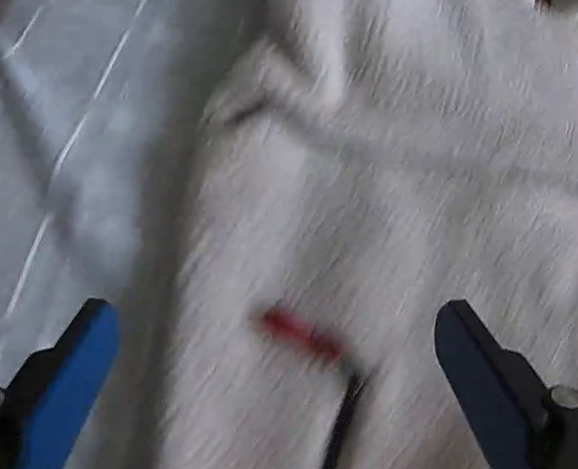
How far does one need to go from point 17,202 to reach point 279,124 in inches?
6.18

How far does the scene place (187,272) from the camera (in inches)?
8.25

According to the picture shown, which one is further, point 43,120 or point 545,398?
point 43,120

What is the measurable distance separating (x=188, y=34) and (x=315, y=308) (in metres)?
0.196

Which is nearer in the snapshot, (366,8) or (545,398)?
(545,398)

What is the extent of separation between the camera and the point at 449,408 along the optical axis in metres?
0.211

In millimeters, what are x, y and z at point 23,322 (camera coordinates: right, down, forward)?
(-136, 48, 202)

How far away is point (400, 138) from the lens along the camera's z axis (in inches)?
10.49

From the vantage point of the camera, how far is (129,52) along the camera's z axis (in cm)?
26.3

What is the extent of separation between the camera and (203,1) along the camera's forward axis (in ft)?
0.939

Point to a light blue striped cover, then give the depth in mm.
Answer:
(89,32), 258 mm

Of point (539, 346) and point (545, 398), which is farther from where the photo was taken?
point (539, 346)

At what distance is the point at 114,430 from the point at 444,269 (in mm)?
191

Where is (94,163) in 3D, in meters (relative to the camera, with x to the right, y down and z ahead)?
(-0.111, -0.039, 0.240)

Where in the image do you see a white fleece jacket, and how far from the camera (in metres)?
(441, 179), 0.266 metres

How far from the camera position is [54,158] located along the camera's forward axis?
23.5 cm

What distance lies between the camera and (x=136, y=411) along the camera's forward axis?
20.2cm

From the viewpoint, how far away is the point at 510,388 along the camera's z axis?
0.259ft

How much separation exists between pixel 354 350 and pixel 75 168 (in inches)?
7.11
